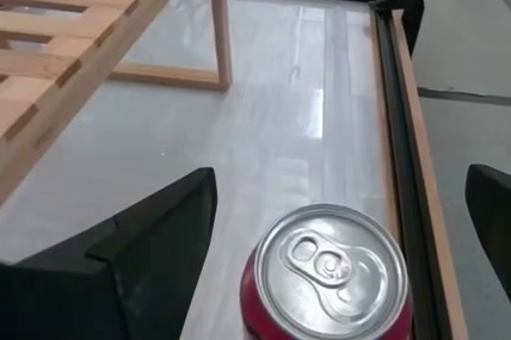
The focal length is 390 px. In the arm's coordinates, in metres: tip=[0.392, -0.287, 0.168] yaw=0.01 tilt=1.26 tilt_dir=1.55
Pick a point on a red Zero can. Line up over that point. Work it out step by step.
Red Zero can: at (325, 284)
Going straight down, the gripper lands at: (315, 284)
Gap right in the image ~ 0.004 m
Gap up in the image ~ 0.000 m
Image right, in the arm's axes = (cos(yaw), sin(yaw)) = (cos(0.01), sin(0.01)) = (1.000, 0.010)
Image up, in the arm's axes = (-sin(yaw), cos(yaw)) = (-0.010, 1.000)
Move = gap right * image right + gap up * image up = 0.004 * (1.000, 0.010) + 0.000 * (-0.010, 1.000) = (0.004, 0.000) m
Goal = tip + move = (0.392, -0.287) + (0.004, 0.000) = (0.396, -0.287) m
Distance to move = sqrt(0.004**2 + 0.000**2) = 0.004 m
Lined up already (within 0.02 m)? 0.004 < 0.02, so yes
